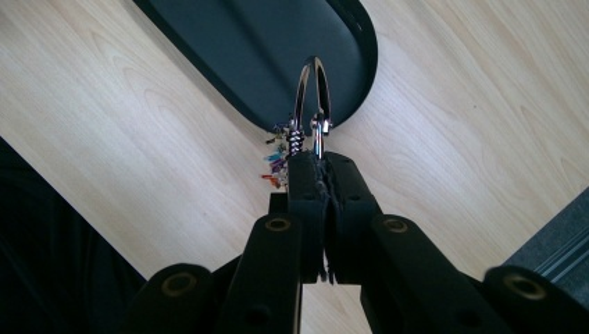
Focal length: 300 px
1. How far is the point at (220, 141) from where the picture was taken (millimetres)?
317 mm
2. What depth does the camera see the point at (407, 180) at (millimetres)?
331 mm
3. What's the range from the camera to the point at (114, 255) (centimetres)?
39.1 cm
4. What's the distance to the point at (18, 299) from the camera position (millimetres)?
396 mm
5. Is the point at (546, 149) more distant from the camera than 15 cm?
Yes
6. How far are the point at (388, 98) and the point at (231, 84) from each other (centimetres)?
16.7 cm
